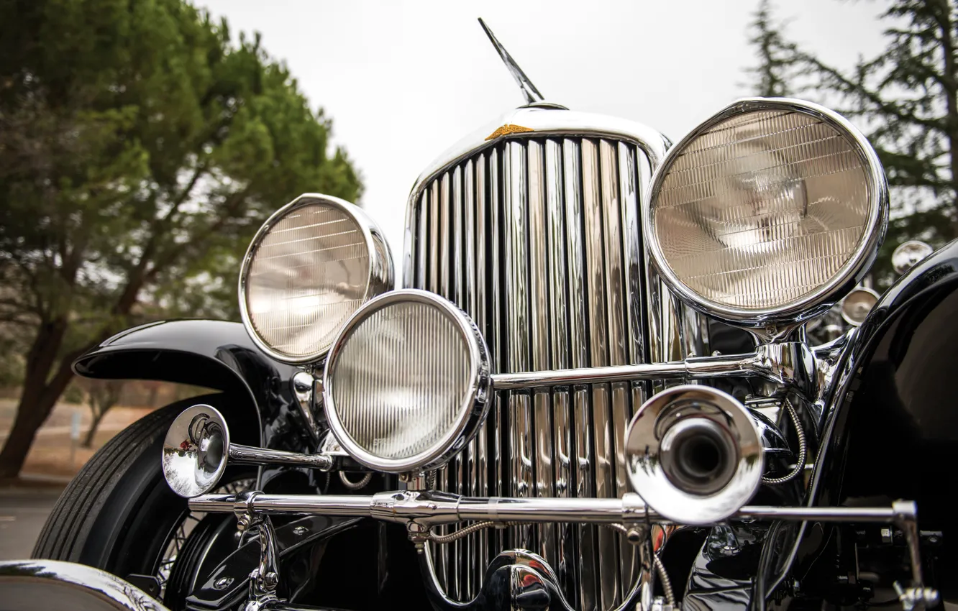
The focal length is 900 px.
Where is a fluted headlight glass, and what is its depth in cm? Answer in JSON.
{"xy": [767, 210], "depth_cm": 110.7}
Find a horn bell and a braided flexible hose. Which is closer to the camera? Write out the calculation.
Horn bell: pixel (694, 454), depth ≈ 92.5 cm
Braided flexible hose: pixel (800, 449), depth ≈ 111.9 cm
Depths: 92.5 < 111.9
Closer to the camera: horn bell
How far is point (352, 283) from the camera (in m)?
1.367
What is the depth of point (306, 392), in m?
1.403
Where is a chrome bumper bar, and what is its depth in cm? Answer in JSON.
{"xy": [523, 507], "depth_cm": 98.5}
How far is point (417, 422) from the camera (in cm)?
111.4
